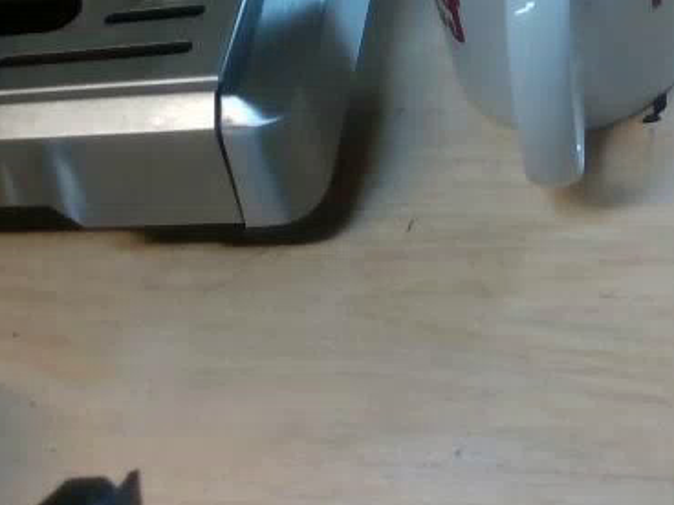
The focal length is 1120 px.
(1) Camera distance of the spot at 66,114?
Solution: Roughly 34.6 centimetres.
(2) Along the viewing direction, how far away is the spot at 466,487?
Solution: Roughly 29.8 centimetres.
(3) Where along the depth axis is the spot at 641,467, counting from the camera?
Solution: Roughly 28.7 centimetres.
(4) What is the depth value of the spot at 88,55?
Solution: Roughly 35.8 centimetres.
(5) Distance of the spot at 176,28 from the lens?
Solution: Roughly 35.1 centimetres.
